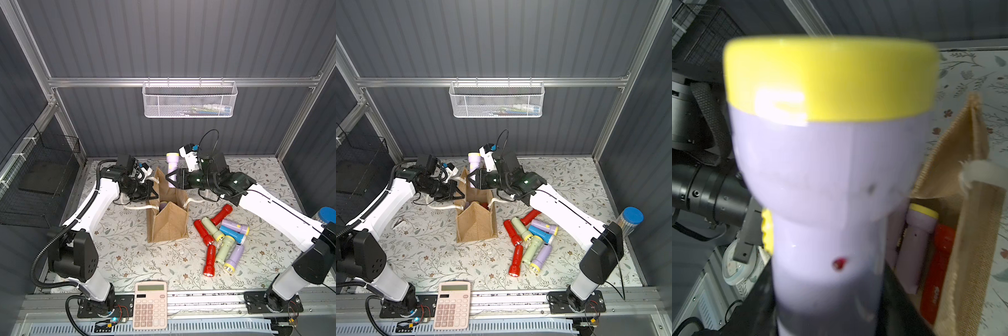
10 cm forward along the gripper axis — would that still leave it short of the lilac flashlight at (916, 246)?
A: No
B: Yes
B
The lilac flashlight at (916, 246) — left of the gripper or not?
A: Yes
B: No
B
